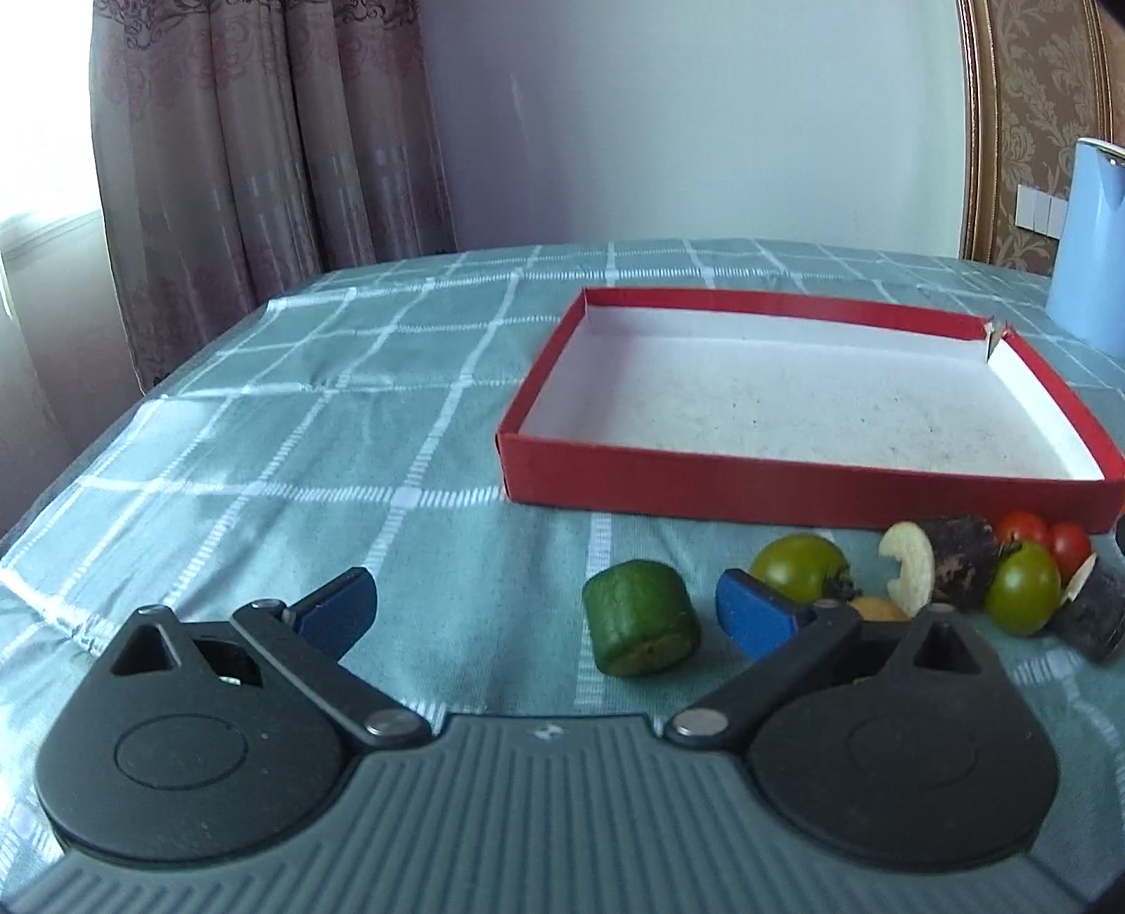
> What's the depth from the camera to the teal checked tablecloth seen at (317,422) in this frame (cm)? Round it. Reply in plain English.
The teal checked tablecloth seen at (317,422) appears at a camera distance of 30 cm.
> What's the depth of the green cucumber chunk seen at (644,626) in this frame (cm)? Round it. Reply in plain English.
The green cucumber chunk seen at (644,626) appears at a camera distance of 14 cm.
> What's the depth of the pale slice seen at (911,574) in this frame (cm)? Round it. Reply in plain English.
The pale slice seen at (911,574) appears at a camera distance of 14 cm.
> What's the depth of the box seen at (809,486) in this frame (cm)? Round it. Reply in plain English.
The box seen at (809,486) appears at a camera distance of 18 cm.
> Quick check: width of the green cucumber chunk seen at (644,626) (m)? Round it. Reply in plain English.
The width of the green cucumber chunk seen at (644,626) is 0.03 m.
